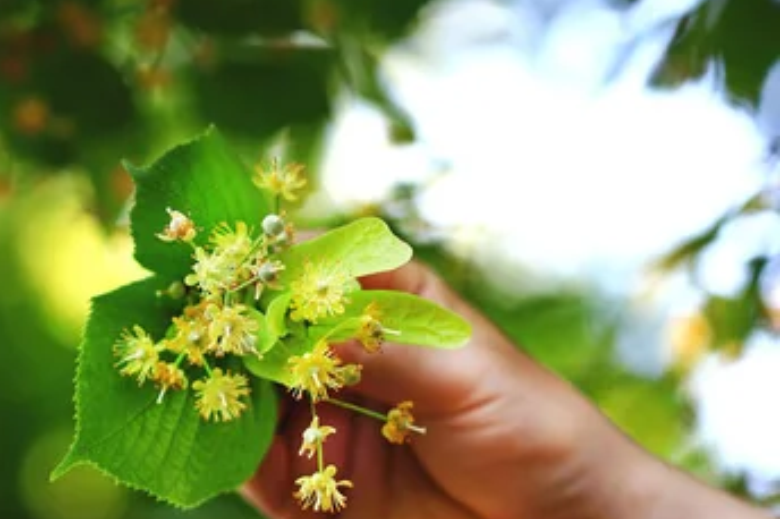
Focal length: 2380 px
Query: width of the linden leaf at (x=153, y=422)? Answer in a sentence.
Result: The linden leaf at (x=153, y=422) is roughly 48 mm across.
Query: need width of the bunch of flowers at (x=241, y=327)
Answer in a sentence.
Result: To fit around the bunch of flowers at (x=241, y=327), the fingers should spread 50 mm.
Query: What is the longest dimension of the bunch of flowers at (x=241, y=327)? Answer in a sentence.
Result: A ruler laid along the bunch of flowers at (x=241, y=327) would read about 72 mm.
